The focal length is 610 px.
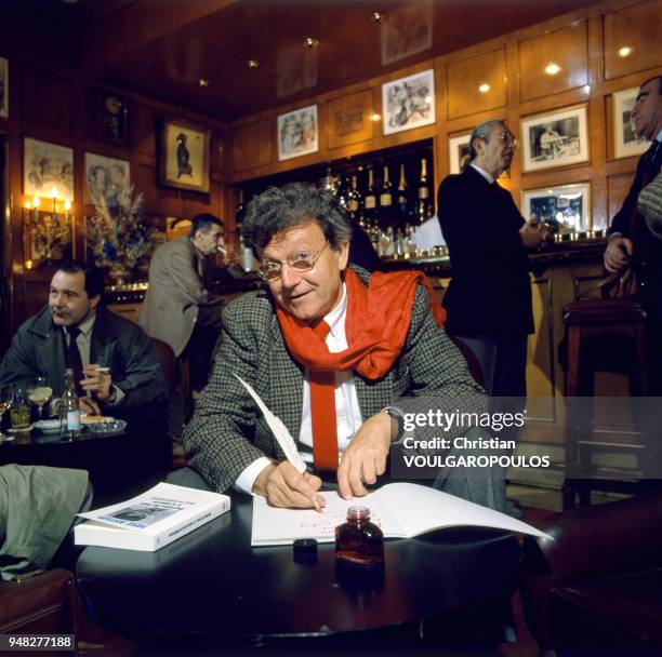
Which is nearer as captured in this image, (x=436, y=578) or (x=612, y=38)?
(x=436, y=578)

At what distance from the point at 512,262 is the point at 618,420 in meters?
0.86

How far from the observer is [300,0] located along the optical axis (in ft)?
14.4

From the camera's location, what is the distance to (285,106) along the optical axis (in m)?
6.43

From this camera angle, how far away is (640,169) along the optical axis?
2316 mm

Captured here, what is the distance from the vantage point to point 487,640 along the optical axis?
2.77 feet

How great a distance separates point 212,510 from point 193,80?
5.52m

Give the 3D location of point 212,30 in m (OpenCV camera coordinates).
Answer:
(-0.93, -2.34, 4.75)

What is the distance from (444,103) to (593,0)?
4.43ft

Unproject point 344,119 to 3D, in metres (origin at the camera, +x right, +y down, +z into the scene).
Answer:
(0.13, -2.08, 6.02)

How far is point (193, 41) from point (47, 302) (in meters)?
2.58

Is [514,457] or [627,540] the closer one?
[627,540]

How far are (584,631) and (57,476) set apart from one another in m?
1.05

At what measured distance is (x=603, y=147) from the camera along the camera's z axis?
460 centimetres

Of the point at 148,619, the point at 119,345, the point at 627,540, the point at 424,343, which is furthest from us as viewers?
the point at 119,345

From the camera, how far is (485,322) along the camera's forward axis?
2561mm

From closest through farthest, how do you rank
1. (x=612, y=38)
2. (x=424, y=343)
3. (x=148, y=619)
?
(x=148, y=619) < (x=424, y=343) < (x=612, y=38)

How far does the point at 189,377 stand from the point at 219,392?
9.35ft

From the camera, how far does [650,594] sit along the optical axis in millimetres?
1000

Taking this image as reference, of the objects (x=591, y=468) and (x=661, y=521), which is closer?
(x=661, y=521)

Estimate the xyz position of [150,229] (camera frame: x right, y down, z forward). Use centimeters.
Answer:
(-173, -95, 580)

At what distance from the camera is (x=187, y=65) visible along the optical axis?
543cm

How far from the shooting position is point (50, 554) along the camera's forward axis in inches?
48.1
